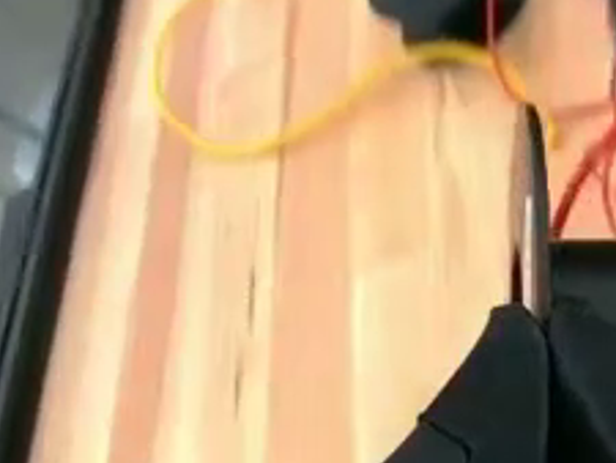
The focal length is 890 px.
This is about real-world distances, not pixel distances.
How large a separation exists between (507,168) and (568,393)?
0.941 ft

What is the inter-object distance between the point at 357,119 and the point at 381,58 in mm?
35

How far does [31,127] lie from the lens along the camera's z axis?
2063 millimetres

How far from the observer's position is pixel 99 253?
502 mm

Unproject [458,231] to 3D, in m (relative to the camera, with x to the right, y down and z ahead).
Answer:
(0.062, 0.000, 0.359)

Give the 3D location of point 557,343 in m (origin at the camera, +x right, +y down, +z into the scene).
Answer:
(0.025, 0.011, 0.088)

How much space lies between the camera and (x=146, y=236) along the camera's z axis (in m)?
0.484

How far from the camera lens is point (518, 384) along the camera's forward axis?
78 mm

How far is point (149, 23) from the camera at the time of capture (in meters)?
0.592

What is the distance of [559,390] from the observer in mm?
81

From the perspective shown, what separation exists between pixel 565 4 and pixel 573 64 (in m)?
0.037

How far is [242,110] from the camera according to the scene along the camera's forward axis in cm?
48.6

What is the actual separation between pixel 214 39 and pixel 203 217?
130 millimetres

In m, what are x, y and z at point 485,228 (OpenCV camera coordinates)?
(0.072, -0.001, 0.350)

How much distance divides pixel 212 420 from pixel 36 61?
2121mm

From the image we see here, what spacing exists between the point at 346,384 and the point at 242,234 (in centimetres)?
11.1

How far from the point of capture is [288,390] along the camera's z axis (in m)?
0.376

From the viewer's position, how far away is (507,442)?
67 mm
